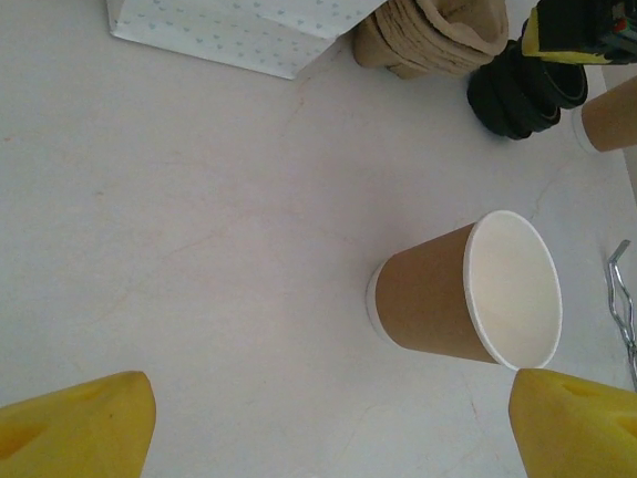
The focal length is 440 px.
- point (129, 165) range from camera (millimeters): 220
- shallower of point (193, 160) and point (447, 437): point (193, 160)
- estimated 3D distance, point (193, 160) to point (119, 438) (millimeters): 180
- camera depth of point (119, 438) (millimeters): 82
